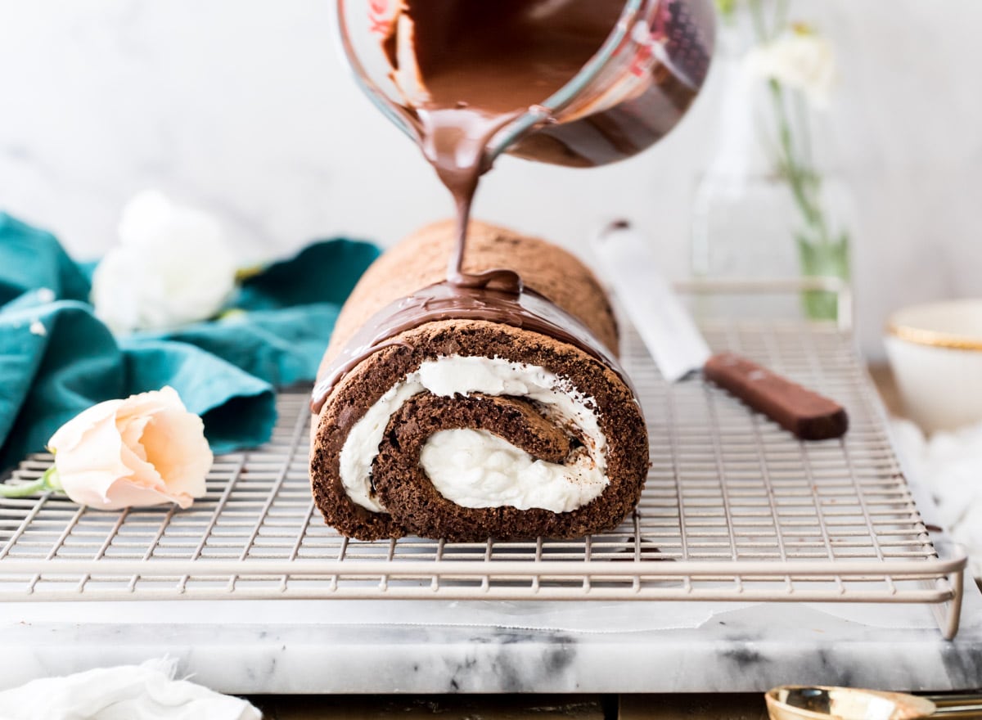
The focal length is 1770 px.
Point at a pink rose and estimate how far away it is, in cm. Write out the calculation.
Position in the image: (132, 454)
Edges: (56, 461), (207, 446)
Apparent span = sqrt((207 - 56)^2 + (461 - 446)^2) = 152 px
Actual span ≈ 4.9 cm
Distance from the camera = focal length * actual span / apparent span = 1770 * 4.9 / 152 = 57.1 cm
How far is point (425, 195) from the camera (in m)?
0.84
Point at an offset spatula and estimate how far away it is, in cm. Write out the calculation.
Position in the image: (695, 352)
Edges: (595, 248), (826, 438)
Apparent span = sqrt((826 - 595)^2 + (438 - 248)^2) = 299 px
Actual span ≈ 11.9 cm
Distance from the camera = focal length * actual span / apparent span = 1770 * 11.9 / 299 = 70.4 cm
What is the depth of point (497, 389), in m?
0.54
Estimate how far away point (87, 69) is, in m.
0.82
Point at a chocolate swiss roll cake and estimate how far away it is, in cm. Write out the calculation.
Position in the image: (475, 399)
Edges: (313, 396), (637, 405)
Apparent span = sqrt((637 - 313)^2 + (405 - 396)^2) = 324 px
Actual span ≈ 10.0 cm
Distance from the camera = focal length * actual span / apparent span = 1770 * 10.0 / 324 = 54.6 cm
